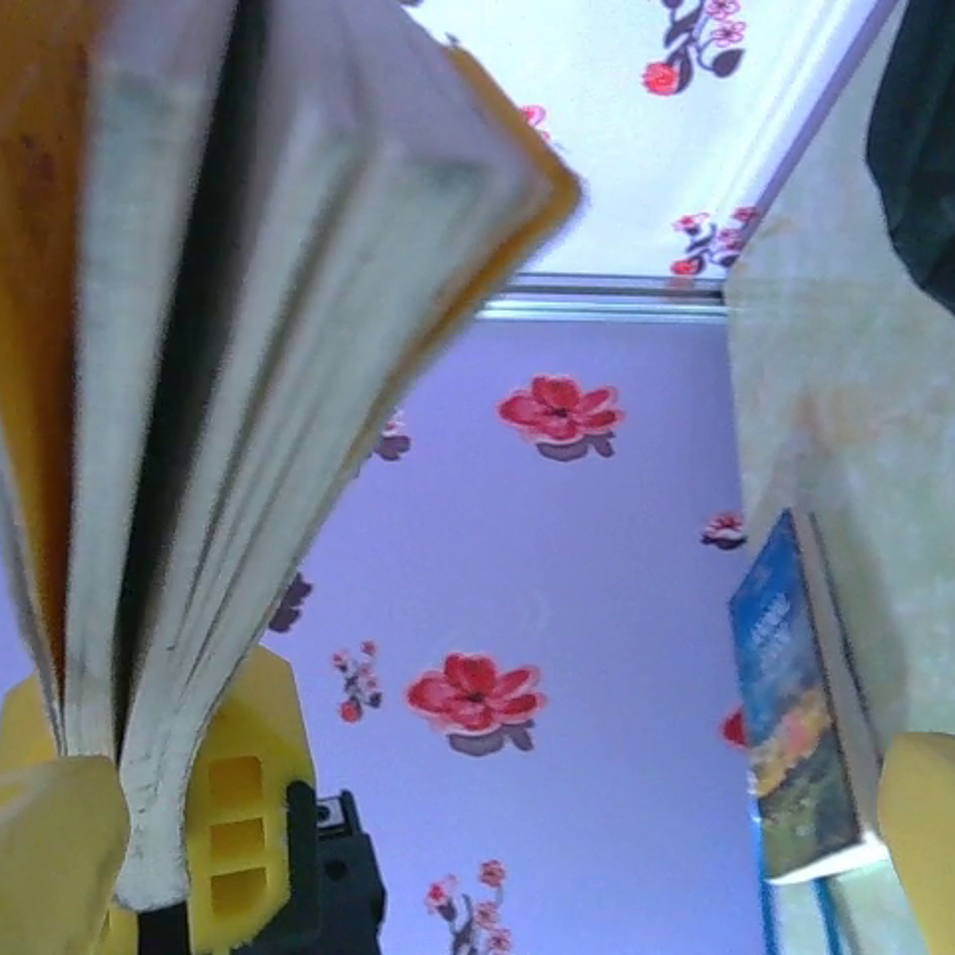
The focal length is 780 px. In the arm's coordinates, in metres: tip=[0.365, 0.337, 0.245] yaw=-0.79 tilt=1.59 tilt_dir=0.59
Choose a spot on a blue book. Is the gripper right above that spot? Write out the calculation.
Blue book: at (812, 751)
Spot straight below the gripper: (499, 782)
Error right in the image ≈ -0.206 m (measured in the arm's xy plane; from this camera angle, the point appears right of the landing spot)
Error up in the image ≈ 0.332 m
Image right, in the arm's axes = (cos(yaw), sin(yaw)) = (cos(-0.79), sin(-0.79)) = (0.704, -0.710)
Image up, in the arm's axes = (-sin(yaw), cos(yaw)) = (0.710, 0.704)
Move = error right × image right + error up × image up = -0.206 × (0.704, -0.710) + 0.332 × (0.710, 0.704) = (0.091, 0.380) m
New position = tip + move = (0.365, 0.337) + (0.091, 0.380) = (0.456, 0.717) m
Length of the move = √(0.091² + 0.380²) = 0.391 m
Lined up (within 0.02 m)? 0.391 ≥ 0.02, so no
